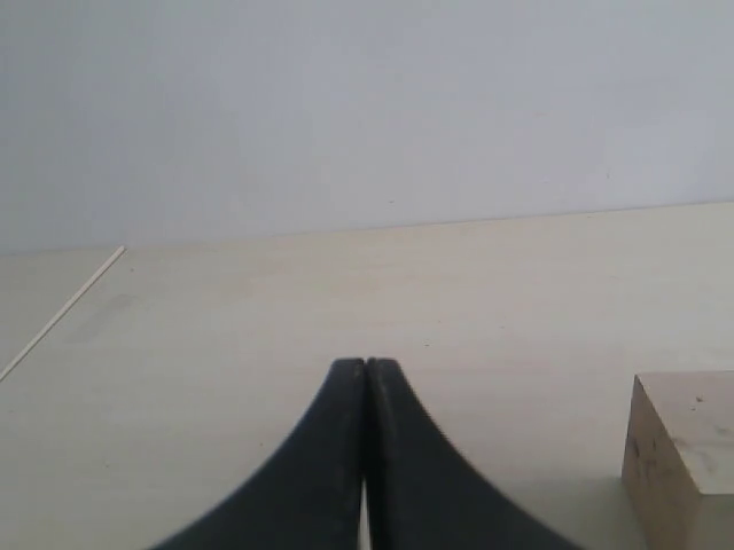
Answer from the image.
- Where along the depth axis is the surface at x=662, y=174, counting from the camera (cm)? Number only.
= 63.8
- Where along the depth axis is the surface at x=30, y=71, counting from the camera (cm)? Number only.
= 63.6
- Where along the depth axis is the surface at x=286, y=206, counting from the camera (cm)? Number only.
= 68.9
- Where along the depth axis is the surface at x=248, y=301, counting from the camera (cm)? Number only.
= 56.9
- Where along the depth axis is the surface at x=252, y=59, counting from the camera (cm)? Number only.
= 61.4
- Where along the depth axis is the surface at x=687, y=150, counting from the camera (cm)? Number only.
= 62.5
